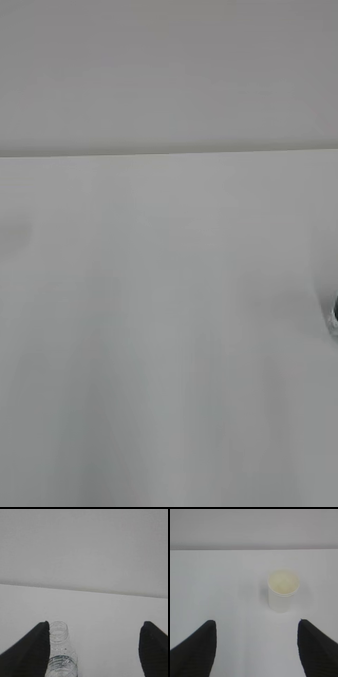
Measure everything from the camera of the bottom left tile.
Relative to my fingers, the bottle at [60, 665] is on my left.
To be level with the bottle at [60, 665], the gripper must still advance 5.0 in.
